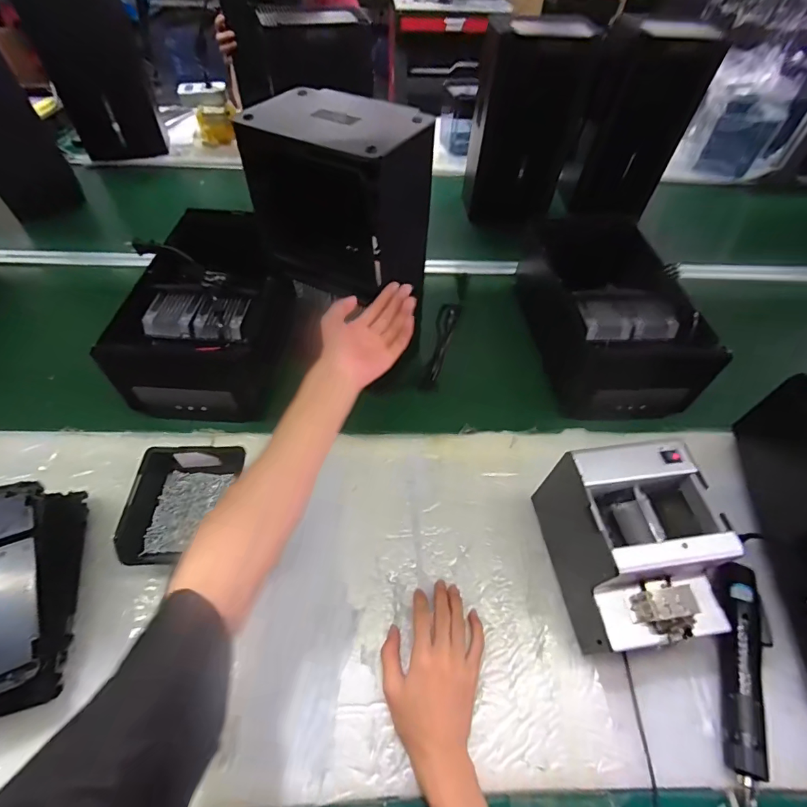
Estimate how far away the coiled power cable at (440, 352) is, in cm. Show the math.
Endpoints: (453, 303), (424, 390)
Actual span ≈ 14.8 cm
Span in pixels = √((453 - 424)² + (390 - 303)²) = 92 px
Focal length ≈ 420 px
Depth = focal length × actual span / span in pixels = 420 × 14.8 / 92 = 67.6 cm
